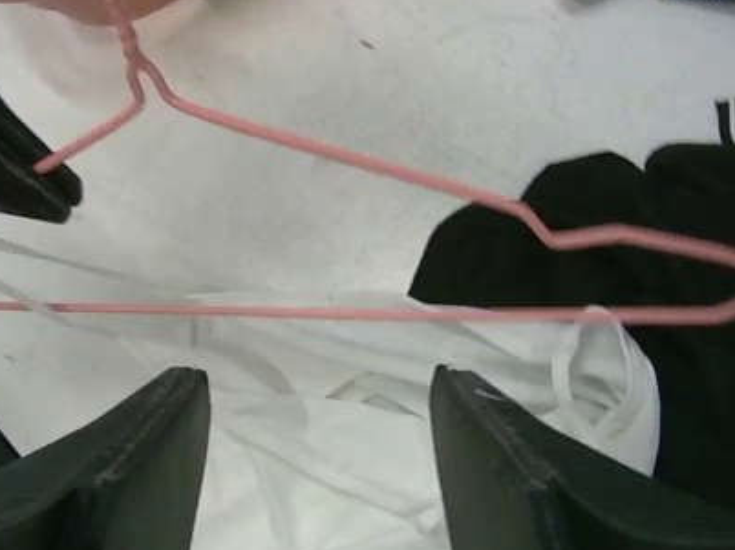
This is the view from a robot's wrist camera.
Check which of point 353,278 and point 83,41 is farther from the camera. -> point 83,41
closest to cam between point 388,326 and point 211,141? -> point 388,326
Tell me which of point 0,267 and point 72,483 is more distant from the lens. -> point 0,267
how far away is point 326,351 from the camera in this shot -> 0.400 meters
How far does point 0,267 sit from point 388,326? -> 0.294 meters
